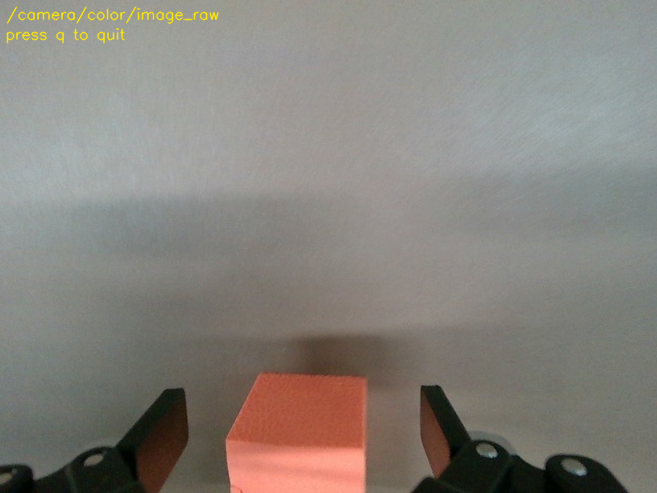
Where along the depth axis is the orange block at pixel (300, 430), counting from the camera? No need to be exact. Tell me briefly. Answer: Its depth is about 17cm.
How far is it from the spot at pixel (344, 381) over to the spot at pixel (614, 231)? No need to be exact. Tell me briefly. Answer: Estimated: 16cm.
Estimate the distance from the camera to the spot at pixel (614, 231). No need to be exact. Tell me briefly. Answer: 20cm or so.
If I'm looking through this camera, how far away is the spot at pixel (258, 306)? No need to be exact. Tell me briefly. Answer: It's about 23cm away.
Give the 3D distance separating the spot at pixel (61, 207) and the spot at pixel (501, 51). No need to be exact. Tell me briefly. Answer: The distance is about 26cm.
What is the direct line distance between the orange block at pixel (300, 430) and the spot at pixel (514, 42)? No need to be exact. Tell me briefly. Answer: Approximately 21cm.
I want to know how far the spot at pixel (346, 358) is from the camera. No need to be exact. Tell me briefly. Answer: Roughly 23cm from the viewpoint.
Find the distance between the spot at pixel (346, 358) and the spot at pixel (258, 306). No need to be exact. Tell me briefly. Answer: Just about 6cm.
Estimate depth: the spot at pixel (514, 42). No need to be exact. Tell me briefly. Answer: Looks like 19cm.
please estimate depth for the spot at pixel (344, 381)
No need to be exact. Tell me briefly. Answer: Roughly 21cm from the viewpoint.
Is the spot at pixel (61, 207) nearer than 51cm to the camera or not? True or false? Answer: true
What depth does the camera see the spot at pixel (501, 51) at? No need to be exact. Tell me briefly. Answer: I'd say 19cm.
